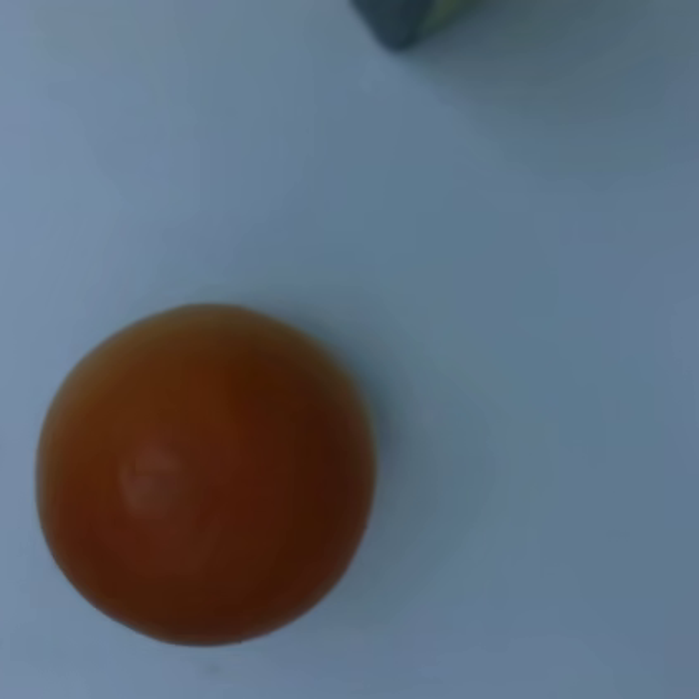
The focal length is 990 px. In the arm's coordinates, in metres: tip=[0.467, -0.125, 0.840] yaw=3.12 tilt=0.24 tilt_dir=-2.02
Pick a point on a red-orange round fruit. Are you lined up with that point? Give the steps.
Red-orange round fruit: at (209, 461)
Where the gripper would land: (332, 509)
Gap right in the picture ≈ -0.022 m
Gap up in the picture ≈ 0.011 m
Picture right, in the arm's axes = (cos(yaw), sin(yaw)) = (cos(3.12), sin(3.12)) = (-1.000, 0.022)
Picture up, in the arm's axes = (-sin(yaw), cos(yaw)) = (-0.022, -1.000)
Move = gap right × picture right + gap up × picture up = -0.022 × (-1.000, 0.022) + 0.011 × (-0.022, -1.000) = (0.022, -0.011) m
Goal = tip + move = (0.467, -0.125) + (0.022, -0.011) = (0.489, -0.136) m
Distance to move = √(0.022² + (-0.011)²) = 0.025 m
Lined up (within 0.02 m)? 0.025 ≥ 0.02, so no
